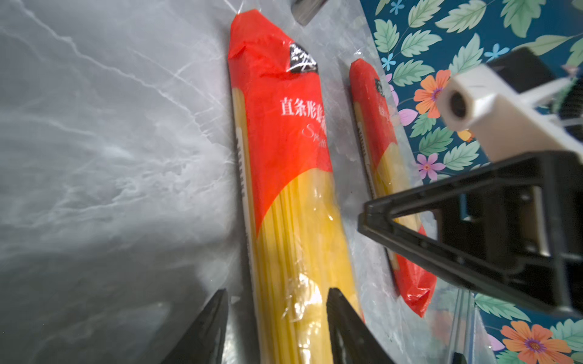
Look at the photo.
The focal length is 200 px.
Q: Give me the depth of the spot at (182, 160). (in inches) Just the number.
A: 4.4
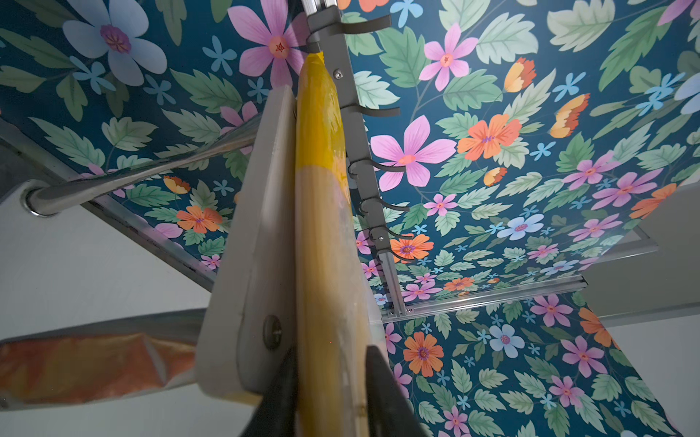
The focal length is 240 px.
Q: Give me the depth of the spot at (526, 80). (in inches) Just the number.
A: 11.8
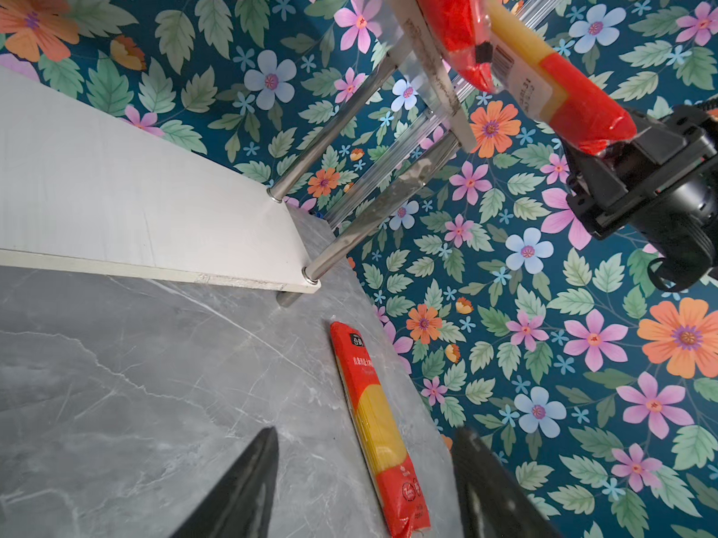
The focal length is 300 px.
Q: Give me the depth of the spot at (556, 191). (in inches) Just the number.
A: 23.1
